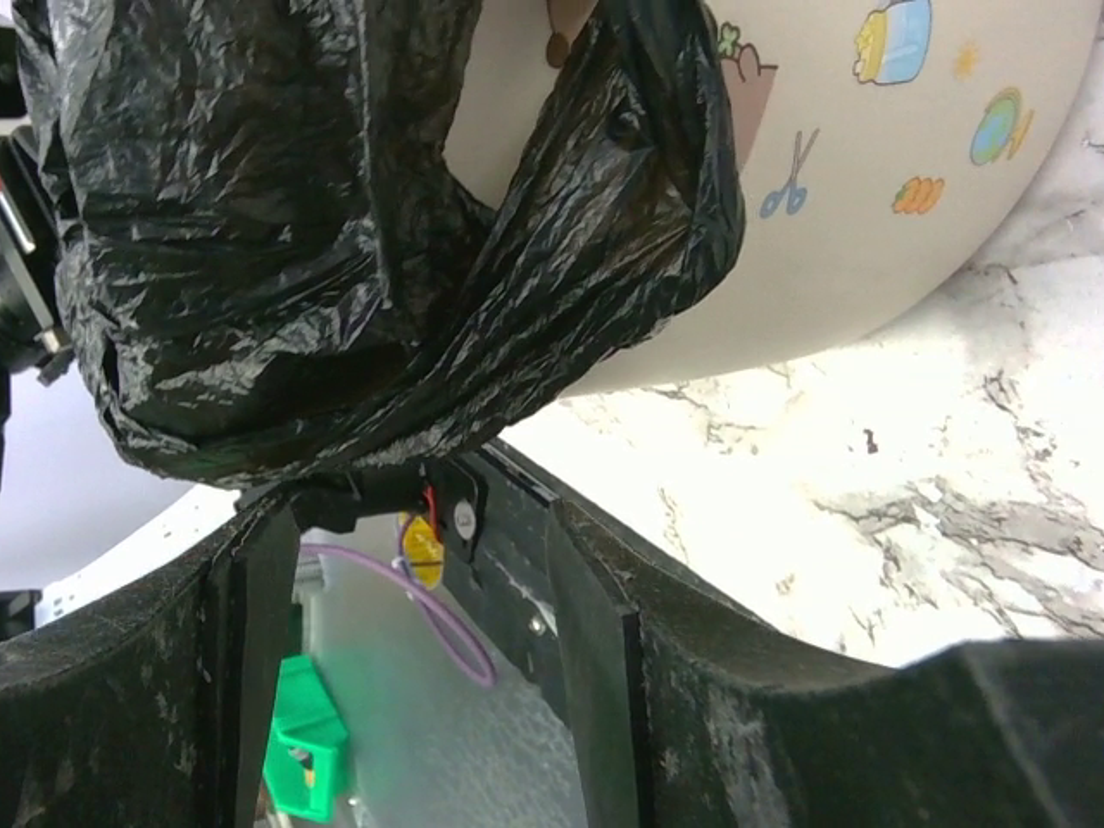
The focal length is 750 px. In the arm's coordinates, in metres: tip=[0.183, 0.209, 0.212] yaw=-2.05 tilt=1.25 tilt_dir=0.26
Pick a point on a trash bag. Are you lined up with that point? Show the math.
Trash bag: at (325, 319)
Spot straight below the gripper: (993, 447)
Gap right in the picture ≈ 0.028 m, after correcting for the viewing angle (in raw pixels, the point is left of the landing spot)
Gap up in the picture ≈ 0.037 m
Picture right, in the arm's axes = (cos(yaw), sin(yaw)) = (cos(-2.05), sin(-2.05)) = (-0.461, -0.887)
Picture up, in the arm's axes = (-sin(yaw), cos(yaw)) = (0.887, -0.461)
Move = gap right × picture right + gap up × picture up = 0.028 × (-0.461, -0.887) + 0.037 × (0.887, -0.461) = (0.020, -0.042) m
New position = tip + move = (0.183, 0.209) + (0.020, -0.042) = (0.203, 0.167) m
Distance to move = √(0.020² + (-0.042)²) = 0.047 m
Lined up (within 0.02 m)? 0.047 ≥ 0.02, so no
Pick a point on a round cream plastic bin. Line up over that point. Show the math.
Round cream plastic bin: at (904, 95)
Spot straight below the gripper: (993, 447)
Gap right in the picture ≈ 0.030 m, after correcting for the viewing angle (in raw pixels, the point is left of the landing spot)
Gap up in the picture ≈ 0.085 m
Picture right, in the arm's axes = (cos(yaw), sin(yaw)) = (cos(-2.05), sin(-2.05)) = (-0.461, -0.887)
Picture up, in the arm's axes = (-sin(yaw), cos(yaw)) = (0.887, -0.461)
Move = gap right × picture right + gap up × picture up = 0.030 × (-0.461, -0.887) + 0.085 × (0.887, -0.461) = (0.062, -0.066) m
New position = tip + move = (0.183, 0.209) + (0.062, -0.066) = (0.245, 0.143) m
Distance to move = √(0.062² + (-0.066)²) = 0.091 m
Lined up to begin with (within 0.02 m)? 0.091 ≥ 0.02, so no
